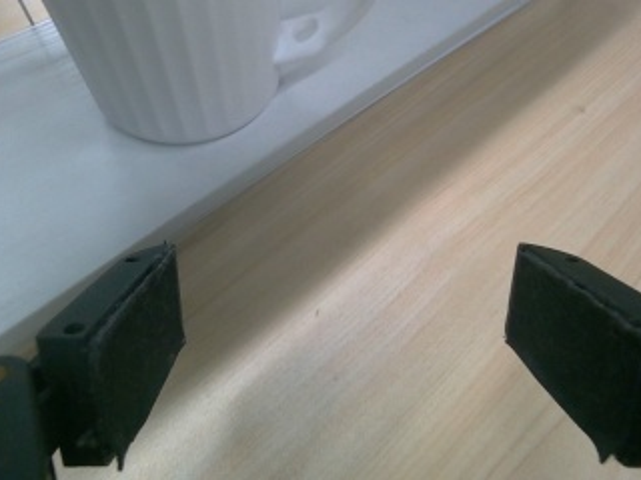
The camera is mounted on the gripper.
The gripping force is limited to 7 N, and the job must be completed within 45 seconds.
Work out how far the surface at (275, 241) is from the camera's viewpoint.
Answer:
17.6 cm
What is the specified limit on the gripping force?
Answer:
7 N
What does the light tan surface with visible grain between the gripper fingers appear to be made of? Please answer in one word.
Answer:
Wood
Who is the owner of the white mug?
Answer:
The photo does not provide any means of telling who owns the mug.
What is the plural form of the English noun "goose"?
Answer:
Geese
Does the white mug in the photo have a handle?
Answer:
Yes, the white mug has a handle.
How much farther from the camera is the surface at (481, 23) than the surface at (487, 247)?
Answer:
6.7 cm
